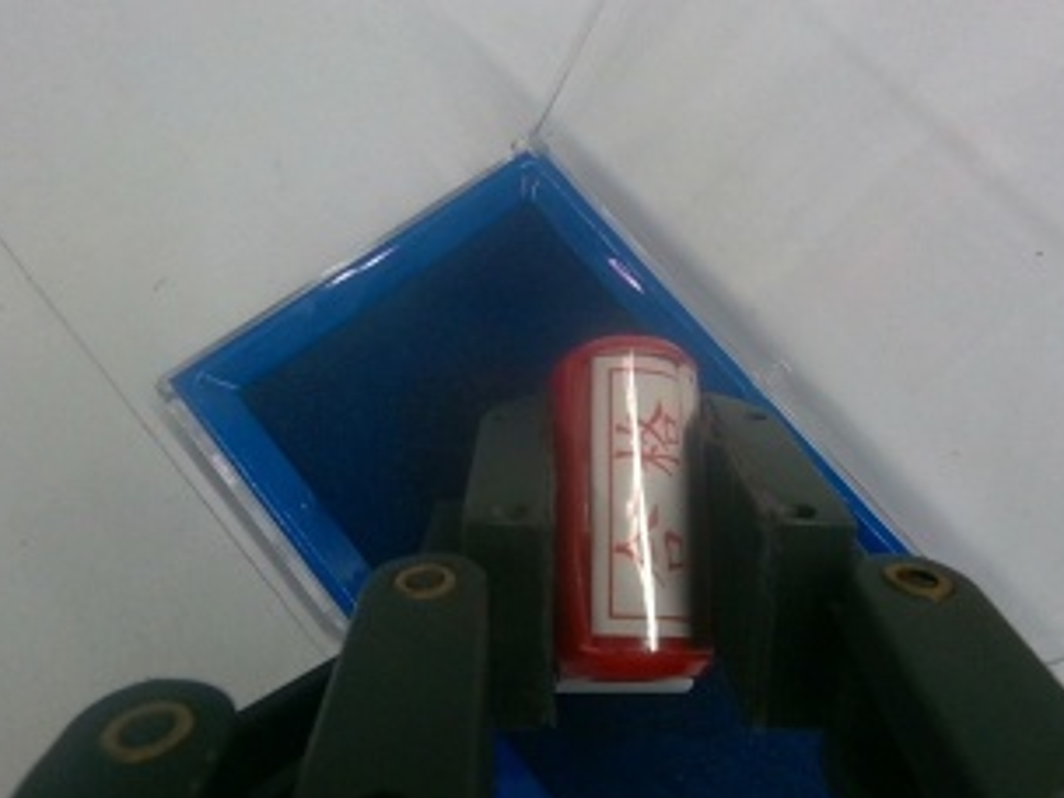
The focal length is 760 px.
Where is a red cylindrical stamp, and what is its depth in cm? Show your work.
Pixel: (624, 393)
Opposite edges: (628, 337), (633, 680)
Size in the image = √((633 - 628)² + (680 - 337)²) = 343 px
True size ≈ 4.0 cm
Depth = focal length · true size / size in the image = 760 · 4.0 / 343 = 8.9 cm
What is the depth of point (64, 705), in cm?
12.7
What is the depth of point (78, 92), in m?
0.163
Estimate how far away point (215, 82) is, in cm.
16.8
